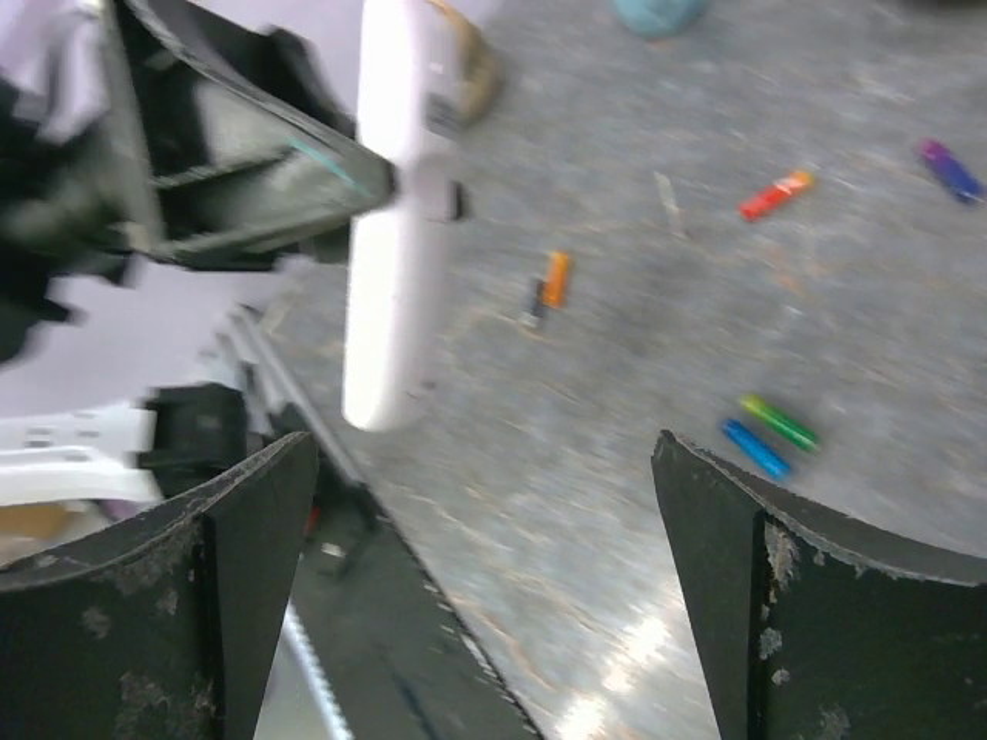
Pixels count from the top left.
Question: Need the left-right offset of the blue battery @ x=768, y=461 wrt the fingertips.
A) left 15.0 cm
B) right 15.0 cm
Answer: B)

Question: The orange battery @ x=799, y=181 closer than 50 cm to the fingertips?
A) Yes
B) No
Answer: A)

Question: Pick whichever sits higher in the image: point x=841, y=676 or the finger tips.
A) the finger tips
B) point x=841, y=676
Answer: A)

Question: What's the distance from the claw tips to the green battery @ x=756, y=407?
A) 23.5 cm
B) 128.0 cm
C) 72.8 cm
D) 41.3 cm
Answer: A)

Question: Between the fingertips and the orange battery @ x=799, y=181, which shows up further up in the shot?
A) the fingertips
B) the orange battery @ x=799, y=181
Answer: B)

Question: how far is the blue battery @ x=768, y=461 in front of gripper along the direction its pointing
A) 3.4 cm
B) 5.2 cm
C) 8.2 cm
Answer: C)

